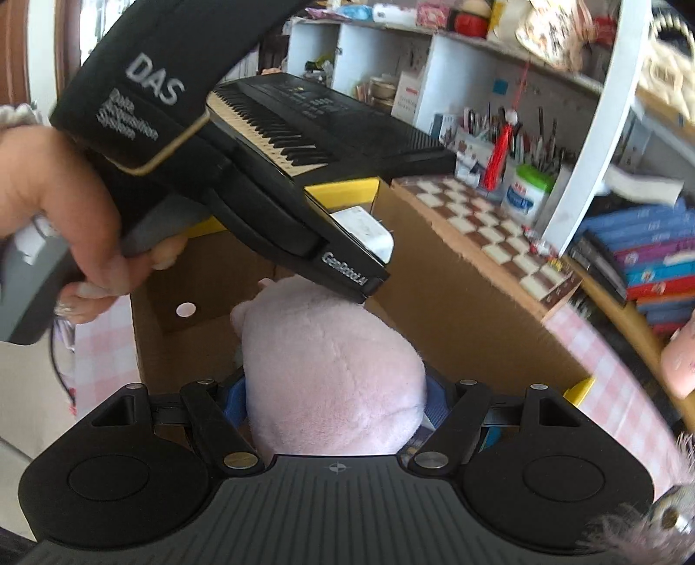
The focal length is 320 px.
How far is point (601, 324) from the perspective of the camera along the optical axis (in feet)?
1.25

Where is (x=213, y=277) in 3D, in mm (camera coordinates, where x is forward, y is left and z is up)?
(250, 98, 9)

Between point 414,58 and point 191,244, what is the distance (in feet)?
3.29

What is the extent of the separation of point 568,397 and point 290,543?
18.2cm

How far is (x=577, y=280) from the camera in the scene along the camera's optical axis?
0.35 meters

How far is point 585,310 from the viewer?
0.41 m

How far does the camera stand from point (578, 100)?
1.519 ft

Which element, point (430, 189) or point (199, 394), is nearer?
point (199, 394)

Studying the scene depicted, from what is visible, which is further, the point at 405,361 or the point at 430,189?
the point at 430,189

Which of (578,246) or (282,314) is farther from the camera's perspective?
(578,246)

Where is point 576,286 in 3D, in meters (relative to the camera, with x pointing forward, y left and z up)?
(0.340, -0.317, 0.003)

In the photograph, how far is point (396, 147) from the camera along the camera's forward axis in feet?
1.77

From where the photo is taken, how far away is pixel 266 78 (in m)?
0.96

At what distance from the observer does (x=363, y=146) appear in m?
0.54

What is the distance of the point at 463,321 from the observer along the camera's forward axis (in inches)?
8.98

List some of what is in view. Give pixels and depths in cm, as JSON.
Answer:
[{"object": "pink plush toy", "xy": [335, 374], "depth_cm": 10.0}]

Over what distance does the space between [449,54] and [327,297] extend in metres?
0.71

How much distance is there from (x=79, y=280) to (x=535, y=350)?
0.24m
